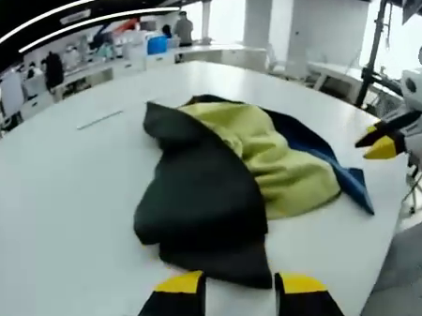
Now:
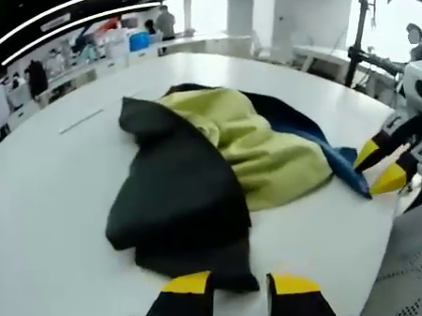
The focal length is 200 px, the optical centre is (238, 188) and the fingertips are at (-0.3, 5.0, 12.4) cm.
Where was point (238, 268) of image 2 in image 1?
[254, 268]
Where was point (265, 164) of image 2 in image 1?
[283, 179]
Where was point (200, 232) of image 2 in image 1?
[223, 234]
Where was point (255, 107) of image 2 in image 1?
[274, 124]
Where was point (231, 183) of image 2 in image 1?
[253, 193]
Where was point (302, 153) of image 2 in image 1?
[314, 171]
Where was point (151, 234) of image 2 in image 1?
[175, 234]
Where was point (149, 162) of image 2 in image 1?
[172, 167]
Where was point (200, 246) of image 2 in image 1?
[221, 247]
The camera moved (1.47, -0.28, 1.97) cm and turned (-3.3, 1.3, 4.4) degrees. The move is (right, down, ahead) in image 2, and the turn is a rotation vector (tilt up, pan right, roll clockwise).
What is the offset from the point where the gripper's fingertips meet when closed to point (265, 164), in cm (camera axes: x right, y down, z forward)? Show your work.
In image 1: (283, 179)
Lens distortion: small
Corrected for the turn = (283, 179) rotated by (3.3, -1.3, -4.4) degrees = (277, 164)
Disparity in x = 277 − 265 = 12 px
Pixels from centre = 277 − 238 = 39 px
Depth = (focal length × move right − pixels from centre × move ahead) / disparity = (200 × 1.47 − 39 × 1.97) / 12 = (294 − 76.83) / 12 = 217.17 / 12 = 18.1 cm
Right of the camera = (x − centre x) × depth / focal length = (265 − 238) × 18.1 / 200 = 2.4 cm
Down from the camera = (y − centre y) × depth / focal length = (164 − 188) × 18.1 / 200 = -2.2 cm
From the fingertips = (right, down, depth) − fingertips = (2.4, -2.2, 18.1) − (-0.3, 5.0, 12.4) = (2.7, -7.2, 5.7) cm
Between the fingers? no
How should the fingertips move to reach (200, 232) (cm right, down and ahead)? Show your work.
In image 1: (223, 234)
Lens distortion: small
Corrected for the turn = (223, 234) rotated by (3.3, -1.3, -4.4) degrees = (222, 223)
Disparity in x = 222 − 200 = 22 px
Pixels from centre = 222 − 238 = -16 px
Depth = (focal length × move right − pixels from centre × move ahead) / disparity = (200 × 1.47 − (-16) × 1.97) / 22 = (294 − (-31.52)) / 22 = 325.52 / 22 = 14.8 cm
Right of the camera ≈ -3.0 cm
Down from the camera ≈ 3.3 cm
From the fingertips = (right, down, depth) − fingertips = (-3.0, 3.3, 14.8) − (-0.3, 5.0, 12.4) = (-2.7, -1.7, 2.4) cm
Between the fingers? no
